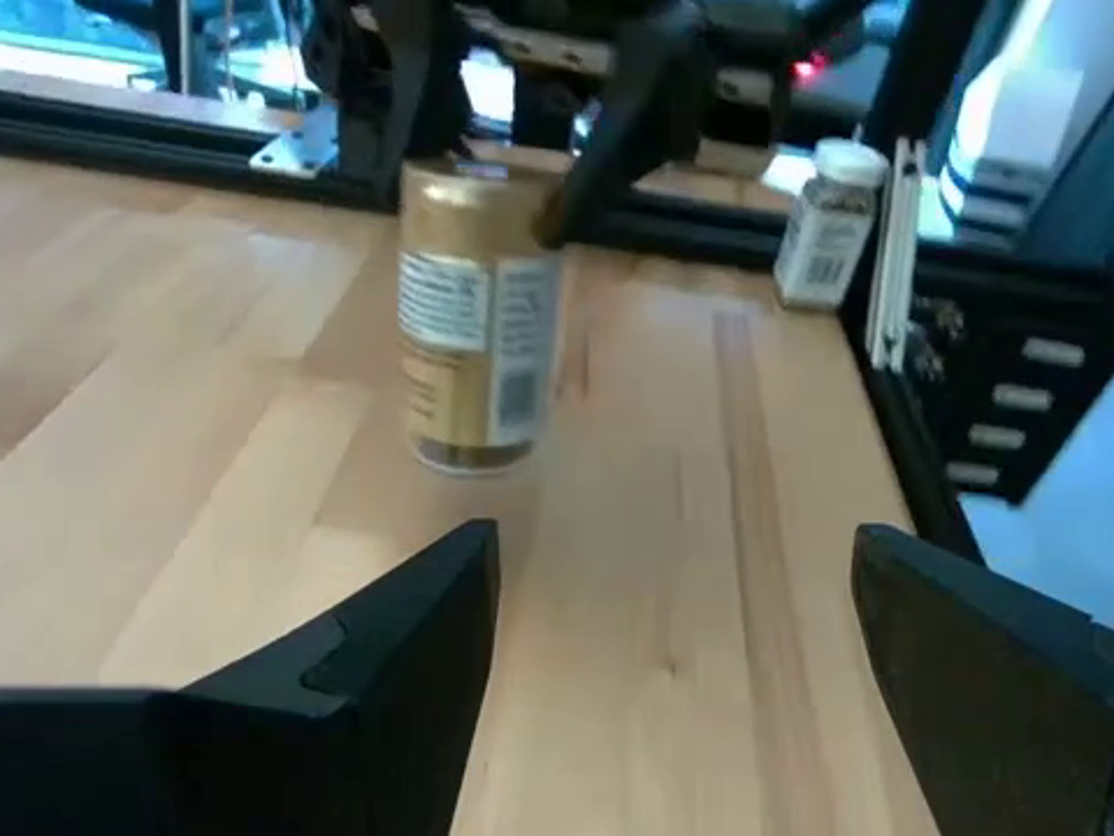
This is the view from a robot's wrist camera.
Determine the physical width of the tan-lidded jar @ (476,270). Report lengths in inches. My estimate is 2.1 inches.
For this image, determine the depth of the lid @ (848,161). Report lengths in inches. It's roughly 18.5 inches from the lens.
Check the length of the tan-lidded jar @ (476,270). Report lengths in inches. Roughly 4.2 inches.
